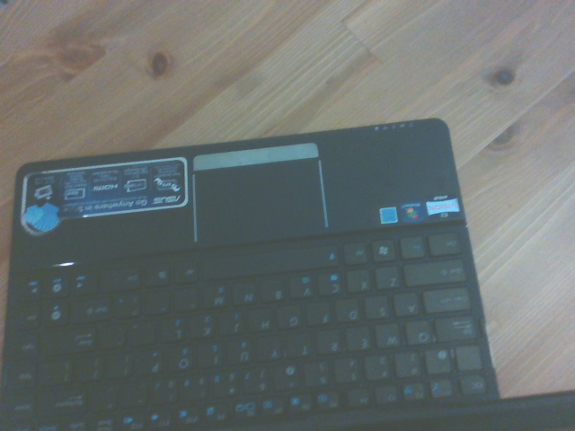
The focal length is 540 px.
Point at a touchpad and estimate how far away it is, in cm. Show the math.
Position in the image: (262, 193)
Opposite edges: (194, 202), (323, 187)
Apparent size = √((323 − 194)² + (202 − 187)²) = 130 px
Physical size ≈ 8.4 cm
Distance from the camera = focal length × physical size / apparent size = 540 × 8.4 / 130 = 34.9 cm
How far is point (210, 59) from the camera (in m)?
0.397
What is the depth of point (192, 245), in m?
0.345
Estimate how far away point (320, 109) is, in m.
0.385
